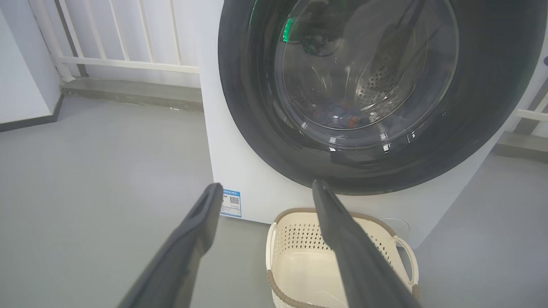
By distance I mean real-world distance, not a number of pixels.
distance from the spot at <478, 66> to the spot at <477, 186> = 0.864 m.
the spot at <439, 145> z distance from camera = 0.367 m.
depth reading for the spot at <74, 99> = 1.401 m.
